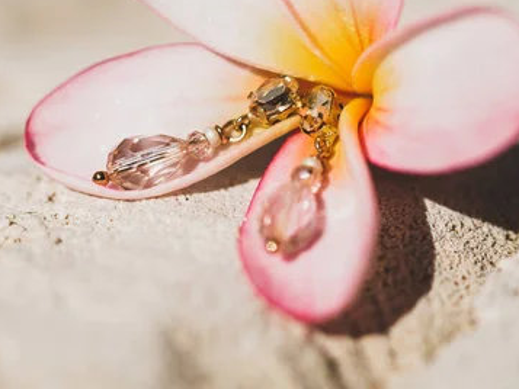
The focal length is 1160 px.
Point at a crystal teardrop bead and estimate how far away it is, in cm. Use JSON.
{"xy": [146, 161], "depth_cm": 15.8}
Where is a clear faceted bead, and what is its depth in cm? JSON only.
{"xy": [292, 218], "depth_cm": 14.6}
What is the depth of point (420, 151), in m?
0.142
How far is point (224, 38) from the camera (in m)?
0.164
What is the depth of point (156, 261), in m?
0.147
